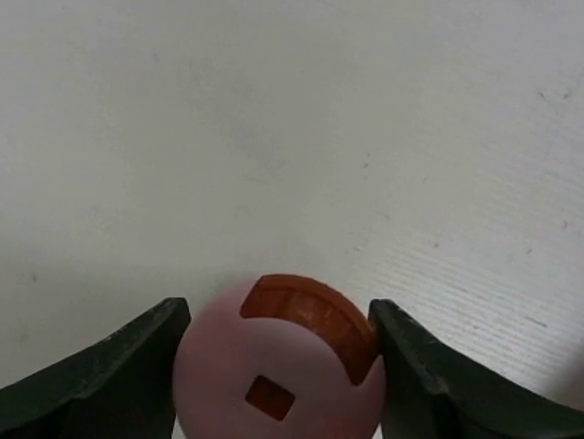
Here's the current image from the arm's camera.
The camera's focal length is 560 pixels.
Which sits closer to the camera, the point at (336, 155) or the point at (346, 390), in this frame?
point at (346, 390)
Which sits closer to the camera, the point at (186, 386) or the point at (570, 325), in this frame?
point at (186, 386)
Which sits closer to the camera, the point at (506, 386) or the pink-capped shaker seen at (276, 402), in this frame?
point at (506, 386)
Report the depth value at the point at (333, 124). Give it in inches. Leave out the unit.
9.6
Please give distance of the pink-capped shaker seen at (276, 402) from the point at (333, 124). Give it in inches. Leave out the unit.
6.0
